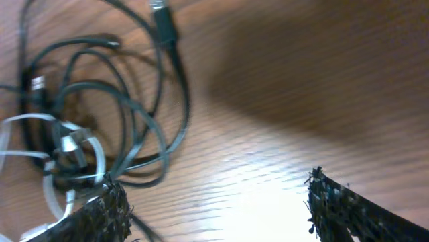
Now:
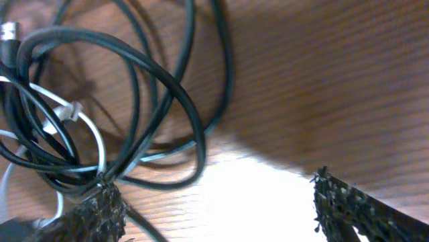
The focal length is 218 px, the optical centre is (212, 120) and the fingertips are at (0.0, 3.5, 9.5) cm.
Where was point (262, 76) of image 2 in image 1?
[209, 108]
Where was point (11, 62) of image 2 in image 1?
[42, 104]
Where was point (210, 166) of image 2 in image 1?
[172, 171]
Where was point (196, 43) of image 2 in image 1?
[164, 87]
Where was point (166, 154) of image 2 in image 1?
[143, 165]
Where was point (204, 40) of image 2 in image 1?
[169, 85]
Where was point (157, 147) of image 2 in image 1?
[137, 161]
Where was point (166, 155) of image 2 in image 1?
[142, 165]
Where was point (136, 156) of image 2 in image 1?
[124, 164]
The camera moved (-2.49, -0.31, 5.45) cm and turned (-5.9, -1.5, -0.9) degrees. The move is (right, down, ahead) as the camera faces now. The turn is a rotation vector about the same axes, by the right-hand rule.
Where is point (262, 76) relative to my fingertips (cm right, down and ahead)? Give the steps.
In image 1: (209, 108)
Lens distortion: small
Corrected for the turn = (209, 108) rotated by (5.9, 1.5, 0.9) degrees = (215, 85)
Parallax in x = 215 - 262 = -47 px
Pixels from centre = 215 - 212 = 3 px
Depth = (focal length * move right - pixels from centre * move ahead) / parallax = (218 * (-2.49) - 3 * 5.45) / (-47) = (-542.82 - 16.35) / (-47) = -559.17 / (-47) = 11.9 cm
Right of the camera = (x - centre x) * depth / focal length = (262 - 212) * 11.9 / 218 = 2.7 cm
Down from the camera = (y - centre y) * depth / focal length = (76 - 120) * 11.9 / 218 = -2.4 cm
Offset = (right, down, depth) - fingertips = (2.7, -2.4, 11.9) - (0.0, 3.5, 9.5) = (2.7, -5.9, 2.4) cm
Between the fingers? no
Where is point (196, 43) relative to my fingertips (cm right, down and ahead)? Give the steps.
In image 1: (164, 87)
Lens distortion: small
Corrected for the turn = (164, 87) rotated by (5.9, 1.5, 0.9) degrees = (170, 63)
Parallax in x = 170 - 196 = -26 px
Pixels from centre = 170 - 212 = -42 px
Depth = (focal length * move right - pixels from centre * move ahead) / parallax = (218 * (-2.49) - (-42) * 5.45) / (-26) = (-542.82 - (-228.9)) / (-26) = -313.92 / (-26) = 12.1 cm
Right of the camera = (x - centre x) * depth / focal length = (196 - 212) * 12.1 / 218 = -0.9 cm
Down from the camera = (y - centre y) * depth / focal length = (43 - 120) * 12.1 / 218 = -4.3 cm
Offset = (right, down, depth) - fingertips = (-0.9, -4.3, 12.1) - (0.0, 3.5, 9.5) = (-0.9, -7.8, 2.6) cm
Between the fingers? no
